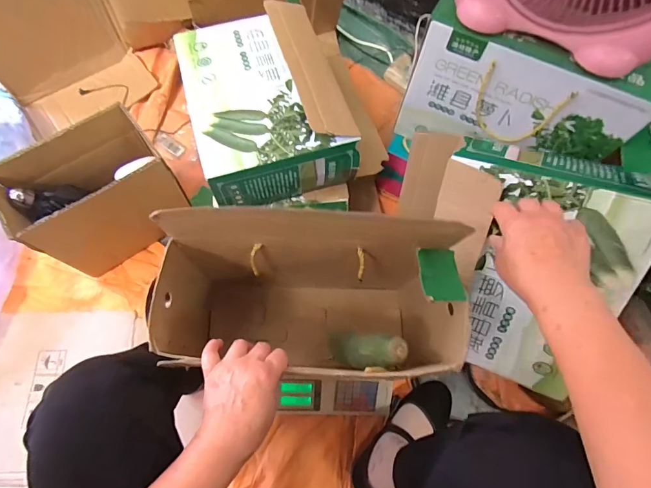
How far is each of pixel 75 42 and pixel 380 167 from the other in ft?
2.832

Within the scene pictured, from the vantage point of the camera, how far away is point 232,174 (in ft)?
2.050

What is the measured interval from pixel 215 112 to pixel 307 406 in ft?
1.857

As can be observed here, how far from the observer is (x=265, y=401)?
1.264ft

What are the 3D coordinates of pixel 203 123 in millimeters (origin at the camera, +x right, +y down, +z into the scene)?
(-212, -208, 648)

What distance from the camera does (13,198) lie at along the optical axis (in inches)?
24.69

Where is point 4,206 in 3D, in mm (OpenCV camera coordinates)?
(-526, -61, 596)

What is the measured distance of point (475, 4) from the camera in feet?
1.886

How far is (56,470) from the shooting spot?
34.5 centimetres

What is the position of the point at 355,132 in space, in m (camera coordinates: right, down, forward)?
(0.049, -0.187, 0.642)

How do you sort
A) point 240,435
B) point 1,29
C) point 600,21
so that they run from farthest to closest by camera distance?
point 1,29, point 600,21, point 240,435

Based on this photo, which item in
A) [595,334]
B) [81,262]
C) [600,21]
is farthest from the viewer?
[81,262]

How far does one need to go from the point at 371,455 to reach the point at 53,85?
46.10 inches

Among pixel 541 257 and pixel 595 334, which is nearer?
pixel 595 334

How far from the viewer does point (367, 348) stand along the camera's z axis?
0.505 m

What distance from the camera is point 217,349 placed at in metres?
0.430

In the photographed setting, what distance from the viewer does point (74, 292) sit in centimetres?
79.8

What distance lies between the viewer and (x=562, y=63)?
1.873 feet

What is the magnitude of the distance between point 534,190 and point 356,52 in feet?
2.573

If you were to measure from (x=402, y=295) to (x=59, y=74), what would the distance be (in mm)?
1047

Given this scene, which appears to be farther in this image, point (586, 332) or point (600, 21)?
point (600, 21)

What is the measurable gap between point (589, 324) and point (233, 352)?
0.336 metres

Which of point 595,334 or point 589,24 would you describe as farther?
point 589,24
